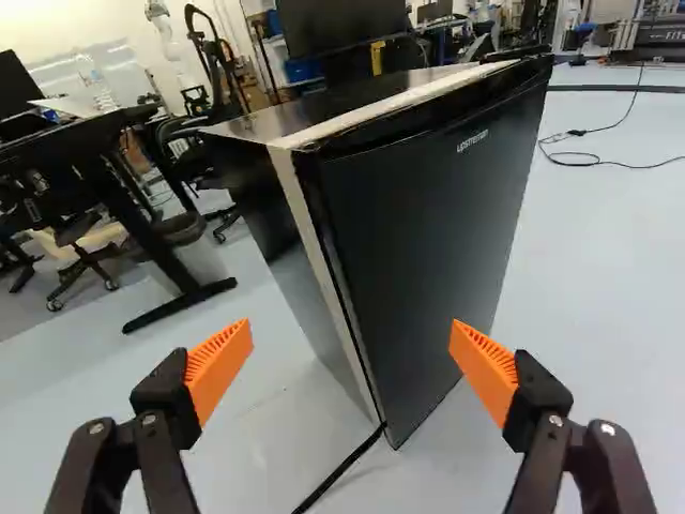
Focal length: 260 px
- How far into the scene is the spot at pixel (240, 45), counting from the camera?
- About 3843 millimeters from the camera.
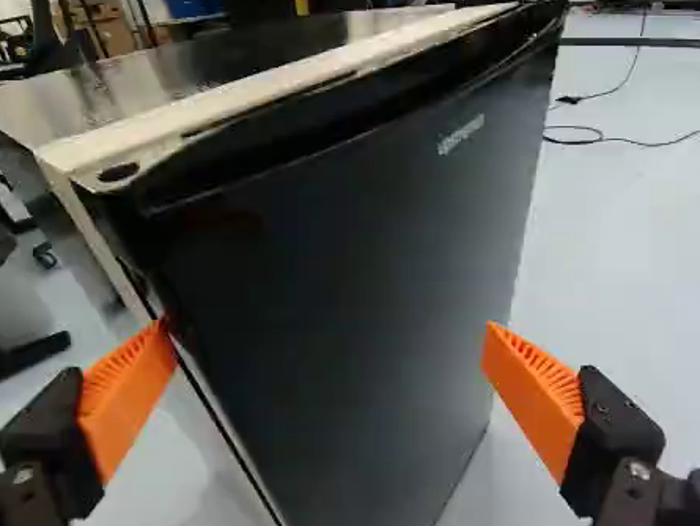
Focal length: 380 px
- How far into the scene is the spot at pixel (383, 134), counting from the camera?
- About 206 millimeters from the camera.
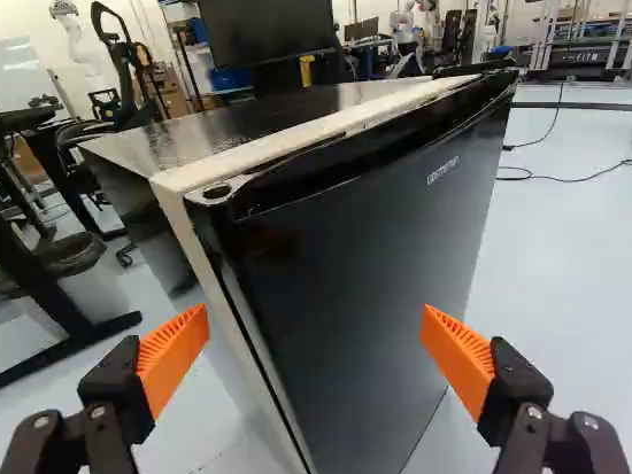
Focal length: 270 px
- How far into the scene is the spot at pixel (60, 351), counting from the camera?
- About 1061 millimeters from the camera.
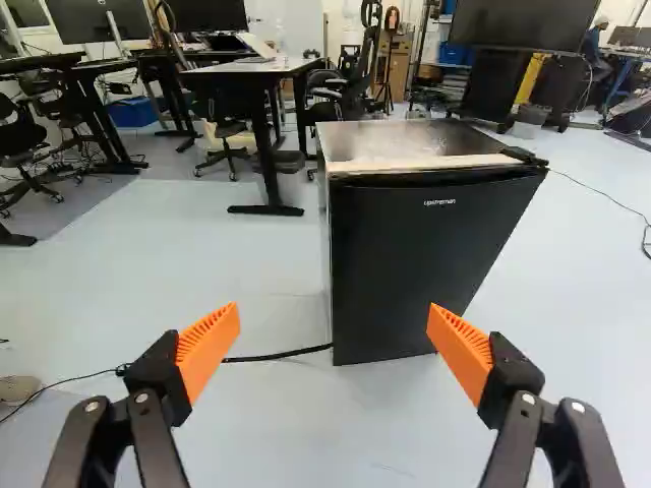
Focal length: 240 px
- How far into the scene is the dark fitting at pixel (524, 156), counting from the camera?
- About 527 millimeters from the camera.
